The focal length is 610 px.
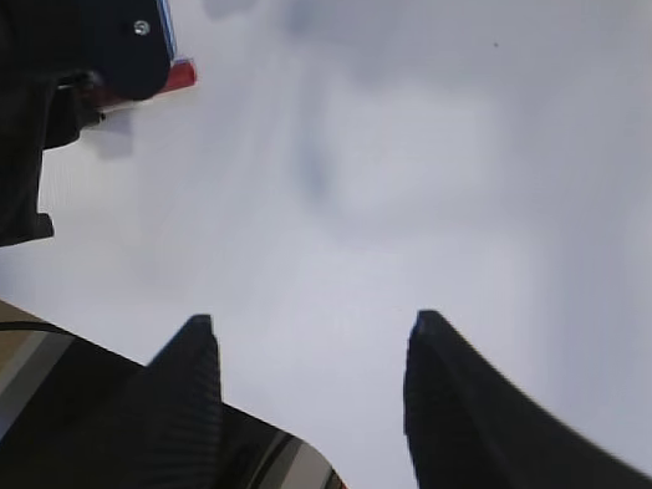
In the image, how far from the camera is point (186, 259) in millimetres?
342

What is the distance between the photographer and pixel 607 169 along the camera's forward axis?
304 mm

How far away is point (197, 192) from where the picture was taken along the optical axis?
1.095 feet

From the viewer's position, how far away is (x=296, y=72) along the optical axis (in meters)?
0.314

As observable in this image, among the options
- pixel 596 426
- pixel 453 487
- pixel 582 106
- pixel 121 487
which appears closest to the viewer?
pixel 121 487

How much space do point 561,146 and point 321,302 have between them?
148mm

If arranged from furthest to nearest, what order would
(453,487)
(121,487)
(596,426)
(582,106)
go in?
(596,426) → (582,106) → (453,487) → (121,487)

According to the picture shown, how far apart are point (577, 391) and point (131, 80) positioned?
0.878 feet

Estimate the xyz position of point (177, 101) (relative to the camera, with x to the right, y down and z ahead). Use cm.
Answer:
(-8.0, -7.7, 32.5)

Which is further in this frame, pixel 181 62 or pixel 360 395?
pixel 360 395

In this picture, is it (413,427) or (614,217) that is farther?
(614,217)

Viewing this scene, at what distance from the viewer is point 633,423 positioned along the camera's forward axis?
0.327 metres

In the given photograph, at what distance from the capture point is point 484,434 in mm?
79

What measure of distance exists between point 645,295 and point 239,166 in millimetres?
218

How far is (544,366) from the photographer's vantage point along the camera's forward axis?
0.328m

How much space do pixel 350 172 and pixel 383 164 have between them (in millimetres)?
18

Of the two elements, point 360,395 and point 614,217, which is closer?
point 614,217

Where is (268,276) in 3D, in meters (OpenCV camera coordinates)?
(-0.032, 0.018, 0.338)

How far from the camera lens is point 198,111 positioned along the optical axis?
1.065 ft

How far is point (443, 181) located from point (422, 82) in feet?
0.169

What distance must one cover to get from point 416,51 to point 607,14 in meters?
0.091

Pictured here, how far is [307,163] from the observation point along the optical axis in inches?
12.71

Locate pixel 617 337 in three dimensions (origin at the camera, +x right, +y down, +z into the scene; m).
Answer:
(0.148, 0.047, 0.320)
